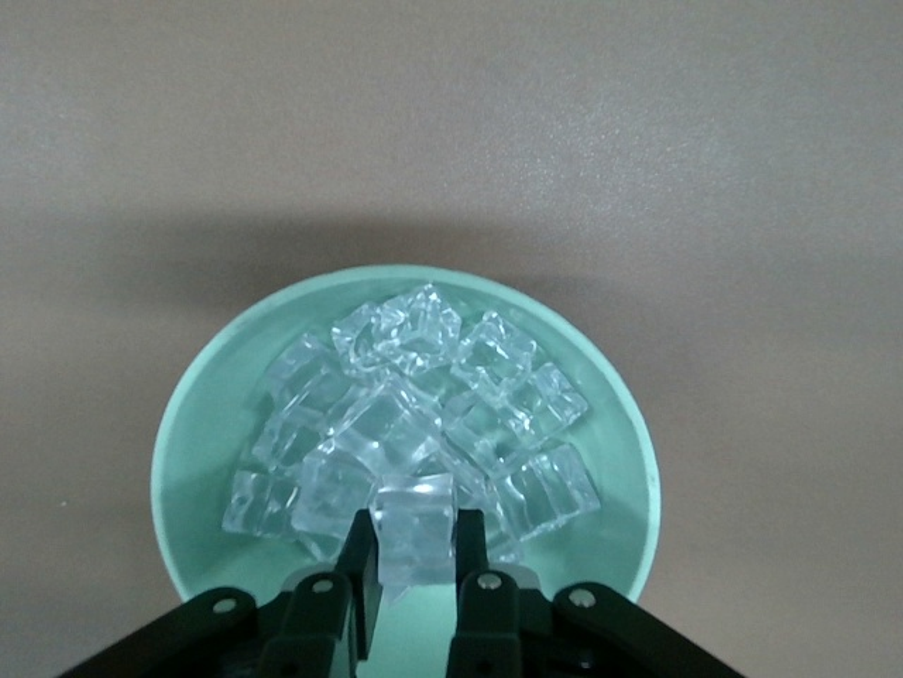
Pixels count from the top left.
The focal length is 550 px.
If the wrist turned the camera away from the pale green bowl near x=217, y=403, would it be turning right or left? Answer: right
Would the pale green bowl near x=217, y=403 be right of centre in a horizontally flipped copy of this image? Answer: yes
